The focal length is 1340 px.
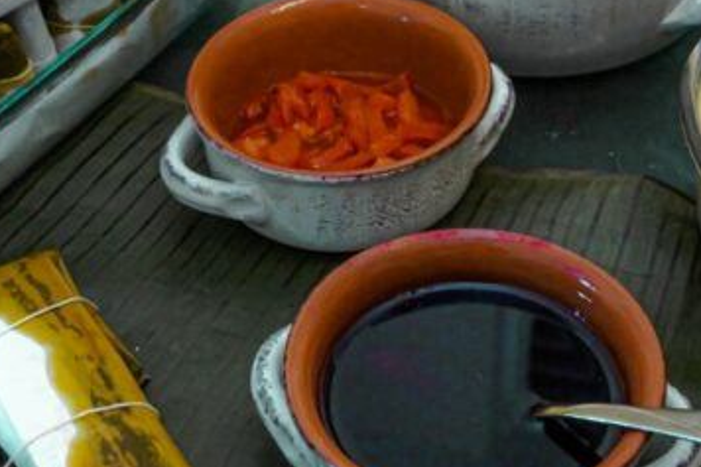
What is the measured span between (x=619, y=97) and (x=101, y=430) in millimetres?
381

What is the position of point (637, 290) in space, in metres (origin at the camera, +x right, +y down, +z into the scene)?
(0.15, 0.03, 0.70)

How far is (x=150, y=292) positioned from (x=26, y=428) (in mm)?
129

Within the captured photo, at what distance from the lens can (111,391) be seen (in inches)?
25.0

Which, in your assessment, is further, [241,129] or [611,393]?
[241,129]

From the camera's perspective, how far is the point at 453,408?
1.90 feet

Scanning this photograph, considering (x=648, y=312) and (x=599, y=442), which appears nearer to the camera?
(x=599, y=442)

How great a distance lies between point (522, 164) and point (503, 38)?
0.24ft

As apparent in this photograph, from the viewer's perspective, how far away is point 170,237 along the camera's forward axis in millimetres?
745

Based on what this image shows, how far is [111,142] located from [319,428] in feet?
1.01

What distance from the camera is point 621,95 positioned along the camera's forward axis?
0.81 meters

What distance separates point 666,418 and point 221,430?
0.22m

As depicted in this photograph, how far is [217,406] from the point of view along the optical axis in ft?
2.17

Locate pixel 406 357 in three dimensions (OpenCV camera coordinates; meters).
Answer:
(0.02, 0.05, 0.60)

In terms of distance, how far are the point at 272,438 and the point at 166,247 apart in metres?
0.15

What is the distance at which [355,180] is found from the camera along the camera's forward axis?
0.66 meters

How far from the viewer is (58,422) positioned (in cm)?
61

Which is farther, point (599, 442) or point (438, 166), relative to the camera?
point (438, 166)

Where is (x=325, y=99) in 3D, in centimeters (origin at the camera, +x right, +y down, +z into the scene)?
(-1, -7, 73)

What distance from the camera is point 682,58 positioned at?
2.78 ft

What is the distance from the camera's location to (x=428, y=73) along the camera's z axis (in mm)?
749
